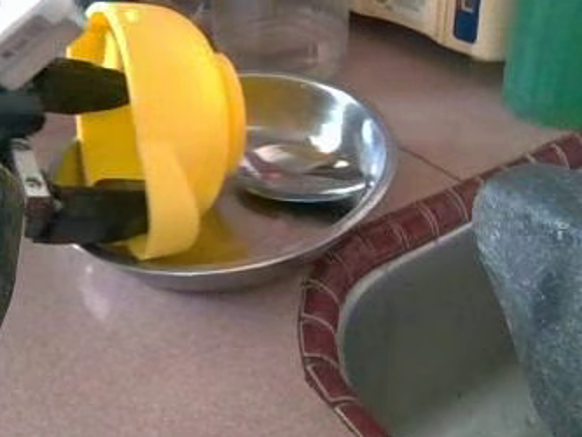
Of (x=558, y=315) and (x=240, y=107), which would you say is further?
(x=240, y=107)

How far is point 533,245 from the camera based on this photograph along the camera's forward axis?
0.294 ft

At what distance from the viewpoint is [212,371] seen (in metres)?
0.267

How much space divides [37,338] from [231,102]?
12.6cm

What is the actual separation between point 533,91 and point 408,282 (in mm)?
145

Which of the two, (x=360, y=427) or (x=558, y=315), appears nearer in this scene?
(x=558, y=315)

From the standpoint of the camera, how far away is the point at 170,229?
27.4 cm

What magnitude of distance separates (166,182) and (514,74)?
0.245 meters

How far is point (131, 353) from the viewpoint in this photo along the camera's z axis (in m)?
0.273

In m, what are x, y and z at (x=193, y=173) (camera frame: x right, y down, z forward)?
(-0.039, -0.018, 0.275)

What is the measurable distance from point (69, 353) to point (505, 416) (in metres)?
0.271

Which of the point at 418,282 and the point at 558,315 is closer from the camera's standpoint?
the point at 558,315

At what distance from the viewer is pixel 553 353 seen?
0.288 feet

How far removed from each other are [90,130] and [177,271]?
9.3 cm

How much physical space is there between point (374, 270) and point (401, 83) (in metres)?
0.177

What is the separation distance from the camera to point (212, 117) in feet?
0.910

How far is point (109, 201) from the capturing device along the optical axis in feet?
0.891

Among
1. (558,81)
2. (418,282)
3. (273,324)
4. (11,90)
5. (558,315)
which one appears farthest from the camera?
(558,81)

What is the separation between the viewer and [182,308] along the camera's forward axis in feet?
0.965

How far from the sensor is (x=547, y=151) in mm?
402

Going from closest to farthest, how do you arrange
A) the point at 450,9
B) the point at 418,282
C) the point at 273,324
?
the point at 273,324 → the point at 418,282 → the point at 450,9

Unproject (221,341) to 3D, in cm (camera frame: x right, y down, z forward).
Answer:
(-2.8, 4.8, 28.0)

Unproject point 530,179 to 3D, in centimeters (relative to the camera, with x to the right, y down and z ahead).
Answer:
(3.0, -0.5, 9.4)
